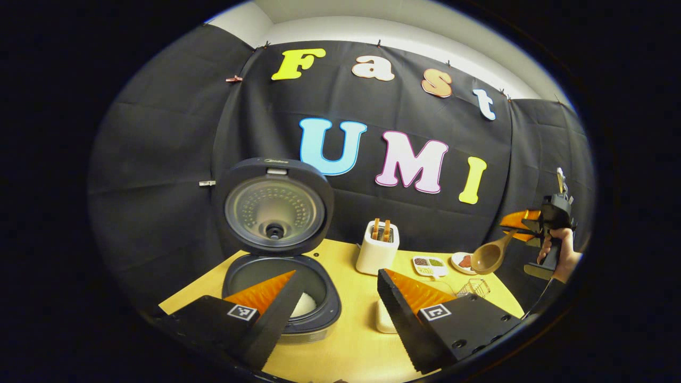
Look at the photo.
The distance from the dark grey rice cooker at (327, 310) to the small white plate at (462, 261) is 0.705 metres.
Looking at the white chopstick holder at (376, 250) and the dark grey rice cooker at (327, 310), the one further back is the white chopstick holder.
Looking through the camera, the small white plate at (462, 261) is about 0.589 metres away.
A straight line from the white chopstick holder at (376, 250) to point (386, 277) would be 0.426 metres long.
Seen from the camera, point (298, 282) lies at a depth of 0.125 metres.
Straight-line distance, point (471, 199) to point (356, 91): 0.912 metres.
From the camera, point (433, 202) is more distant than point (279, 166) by 0.539 metres.
